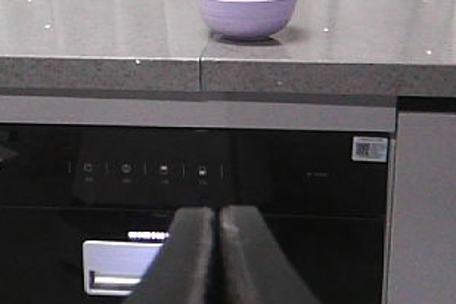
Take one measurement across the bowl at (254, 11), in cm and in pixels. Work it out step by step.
Physical size ≈ 11.4 cm
Endpoints: (199, 11), (292, 11)
Size in the image = 292 - 199 = 93 px
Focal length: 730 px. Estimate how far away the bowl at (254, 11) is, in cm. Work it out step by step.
Distance from the camera = focal length · physical size / size in the image = 730 · 11.4 / 93 = 89.5 cm
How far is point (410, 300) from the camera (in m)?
0.910
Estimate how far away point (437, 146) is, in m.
0.851
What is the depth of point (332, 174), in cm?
87.6
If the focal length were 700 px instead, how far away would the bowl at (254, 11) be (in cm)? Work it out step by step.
Distance from the camera = focal length · physical size / size in the image = 700 · 11.4 / 93 = 85.8 cm
